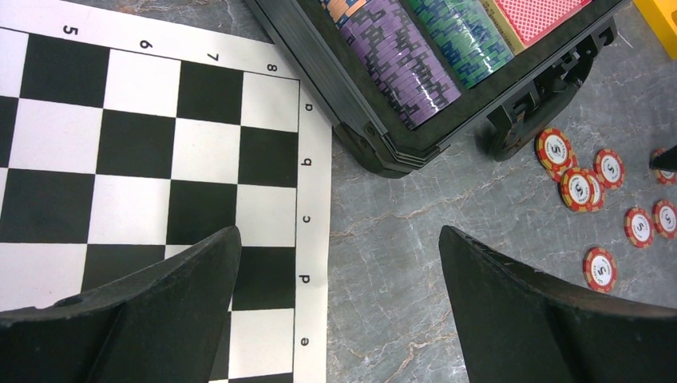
How far would the fingers have to move in a straight line to touch the chip at (638, 227)?
A) 23.5cm
B) 34.3cm
B) 34.3cm

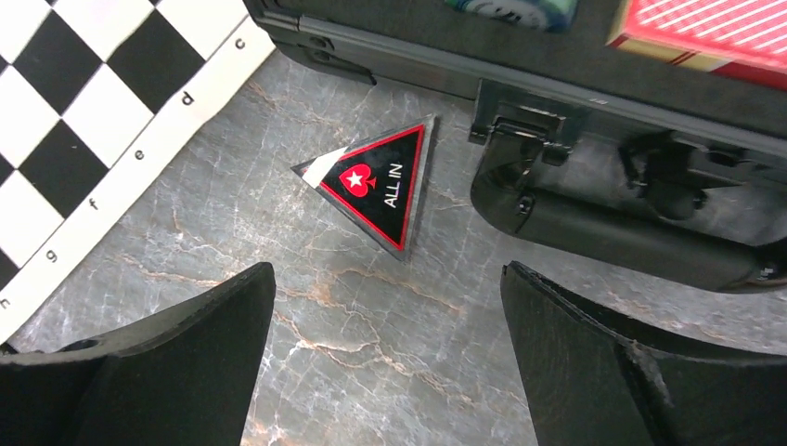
How far would the fingers have to move in a straight line to touch the red-black triangle marker at (367, 177)?
A) 1.2cm
B) 2.6cm
C) 12.0cm
D) 5.6cm
D) 5.6cm

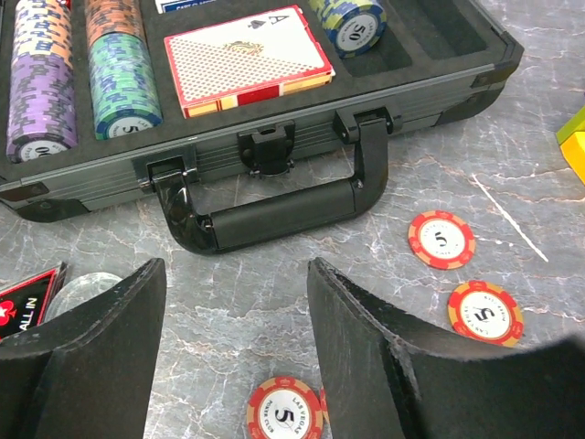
How far would the fingers have to move in a straight line to touch the red-black triangle marker at (4, 313)?
A) 8.6cm
B) 17.2cm
C) 2.1cm
D) 4.2cm
B) 17.2cm

